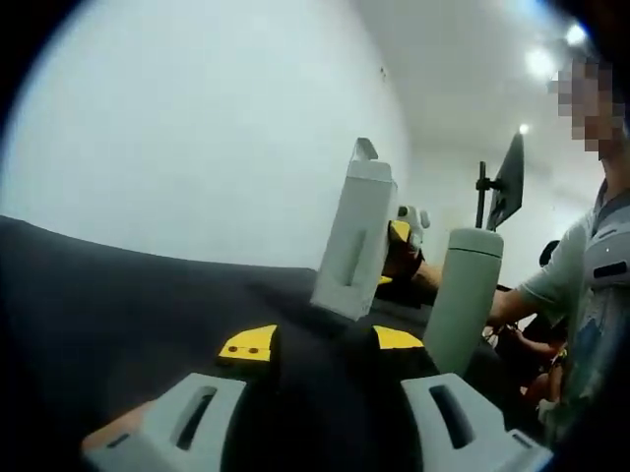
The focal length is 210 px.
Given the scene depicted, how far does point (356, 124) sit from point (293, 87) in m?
0.513

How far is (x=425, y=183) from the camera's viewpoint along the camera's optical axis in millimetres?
2177

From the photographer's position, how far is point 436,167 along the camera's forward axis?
2106 mm

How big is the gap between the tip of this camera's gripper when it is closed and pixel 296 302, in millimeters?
276

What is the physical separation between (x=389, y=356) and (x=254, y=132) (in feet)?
2.033

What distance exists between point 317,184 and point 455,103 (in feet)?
5.692

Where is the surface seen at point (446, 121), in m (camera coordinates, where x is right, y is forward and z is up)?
(1.344, 1.634, 1.211)

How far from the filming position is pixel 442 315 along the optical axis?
14.8 centimetres

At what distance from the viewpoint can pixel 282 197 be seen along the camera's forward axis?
27.17 inches

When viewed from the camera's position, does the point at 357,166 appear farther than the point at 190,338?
Yes

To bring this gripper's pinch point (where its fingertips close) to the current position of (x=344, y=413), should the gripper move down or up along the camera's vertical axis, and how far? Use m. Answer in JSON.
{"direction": "down", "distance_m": 0.084}

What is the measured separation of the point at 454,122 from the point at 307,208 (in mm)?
1985

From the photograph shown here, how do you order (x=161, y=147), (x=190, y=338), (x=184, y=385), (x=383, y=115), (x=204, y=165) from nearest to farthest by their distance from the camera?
(x=184, y=385), (x=190, y=338), (x=161, y=147), (x=204, y=165), (x=383, y=115)

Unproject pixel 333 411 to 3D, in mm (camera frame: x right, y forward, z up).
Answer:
(11, 115, -133)

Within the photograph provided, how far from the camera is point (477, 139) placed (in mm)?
1631

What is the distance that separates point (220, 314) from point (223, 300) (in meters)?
0.056

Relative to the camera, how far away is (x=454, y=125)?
1.634 metres

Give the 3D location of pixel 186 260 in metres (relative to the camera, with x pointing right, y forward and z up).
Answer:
(-0.321, 0.431, -0.058)

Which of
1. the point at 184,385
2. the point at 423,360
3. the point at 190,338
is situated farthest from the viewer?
the point at 190,338

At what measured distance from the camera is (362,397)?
0.138 metres

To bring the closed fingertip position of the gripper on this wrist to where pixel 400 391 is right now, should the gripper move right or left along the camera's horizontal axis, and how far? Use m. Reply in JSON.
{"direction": "right", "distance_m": 0.030}

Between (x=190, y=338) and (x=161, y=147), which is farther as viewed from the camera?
(x=161, y=147)

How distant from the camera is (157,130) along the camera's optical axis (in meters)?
0.306

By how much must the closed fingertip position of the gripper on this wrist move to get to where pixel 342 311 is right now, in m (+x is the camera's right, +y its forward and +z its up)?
(0.031, 0.114, -0.040)

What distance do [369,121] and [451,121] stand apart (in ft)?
4.153

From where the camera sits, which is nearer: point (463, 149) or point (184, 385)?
point (184, 385)

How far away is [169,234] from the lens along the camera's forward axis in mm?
396
